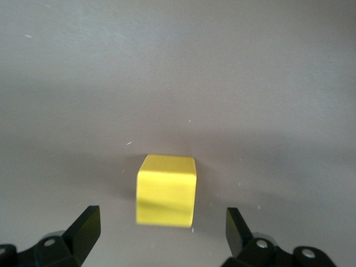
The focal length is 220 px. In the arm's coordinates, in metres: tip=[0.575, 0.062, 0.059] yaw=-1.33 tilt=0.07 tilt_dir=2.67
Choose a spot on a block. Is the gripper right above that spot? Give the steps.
Block: at (166, 191)
Going straight down, the gripper lands at: (167, 201)
Gap right in the image ≈ 0.000 m
Gap up in the image ≈ 0.009 m
Image right, in the arm's axes = (cos(yaw), sin(yaw)) = (cos(-1.33), sin(-1.33)) = (0.238, -0.971)
Image up, in the arm's axes = (-sin(yaw), cos(yaw)) = (0.971, 0.238)
Move = gap right * image right + gap up * image up = 0.000 * (0.238, -0.971) + 0.009 * (0.971, 0.238) = (0.009, 0.002) m
Goal = tip + move = (0.575, 0.062) + (0.009, 0.002) = (0.584, 0.064) m
Distance to move = sqrt(0.009^2 + 0.002^2) = 0.009 m
Lined up (within 0.02 m)? 0.009 < 0.02, so yes
